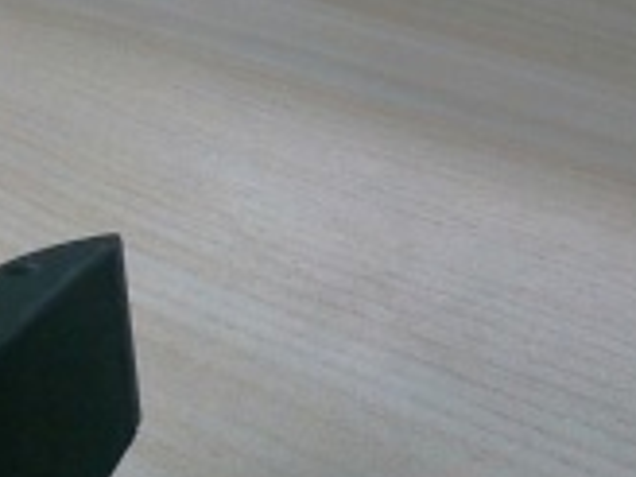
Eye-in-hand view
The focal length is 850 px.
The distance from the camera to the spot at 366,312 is 0.152m.
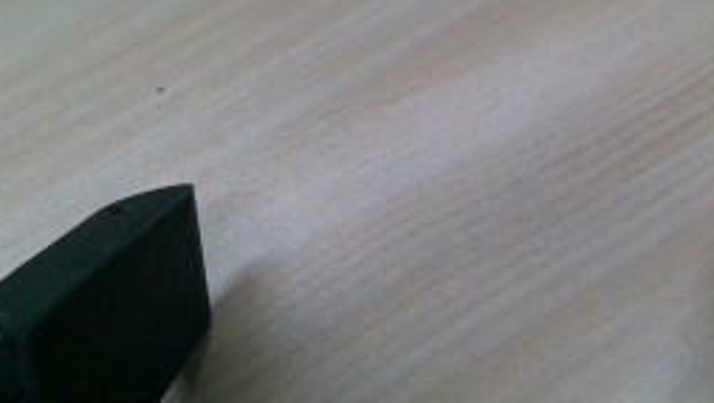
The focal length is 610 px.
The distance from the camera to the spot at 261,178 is 0.141m.
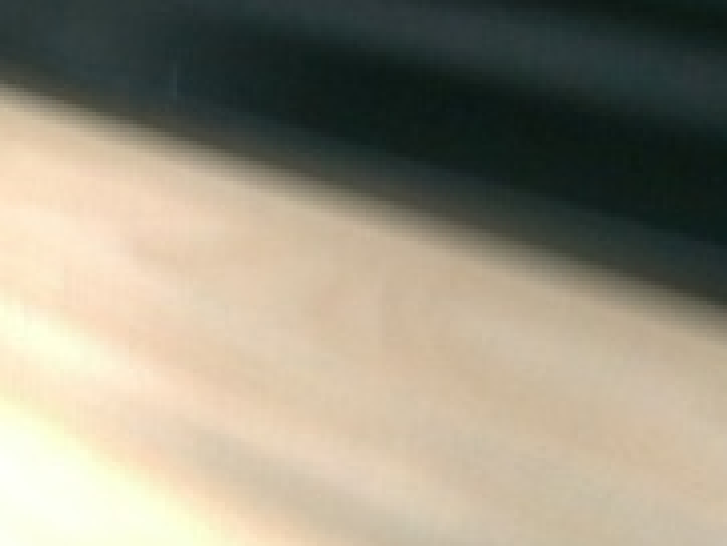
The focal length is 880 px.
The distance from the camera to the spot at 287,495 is 0.204m.
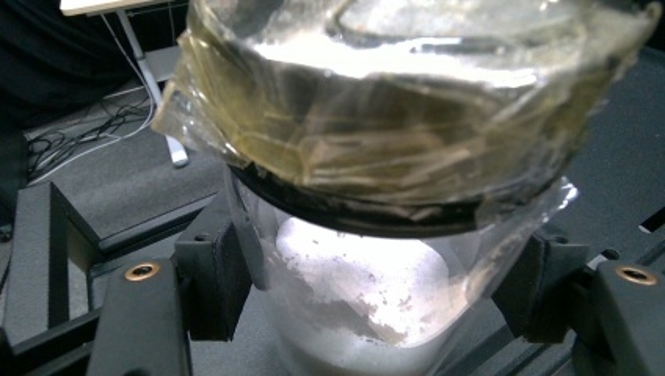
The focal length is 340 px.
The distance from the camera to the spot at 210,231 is 0.076m.
